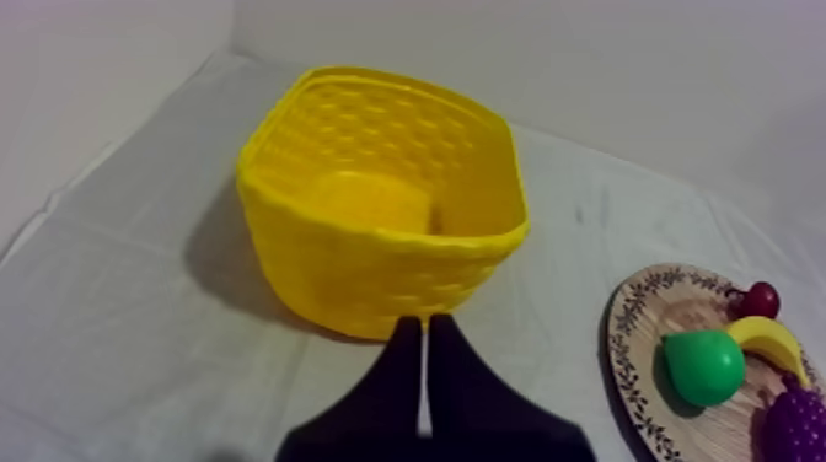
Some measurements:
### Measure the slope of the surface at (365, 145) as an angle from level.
80°

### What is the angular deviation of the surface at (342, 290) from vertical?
7°

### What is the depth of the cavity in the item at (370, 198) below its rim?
11.1 cm

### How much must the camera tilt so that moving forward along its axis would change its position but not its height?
39°

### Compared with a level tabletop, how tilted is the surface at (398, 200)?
3°

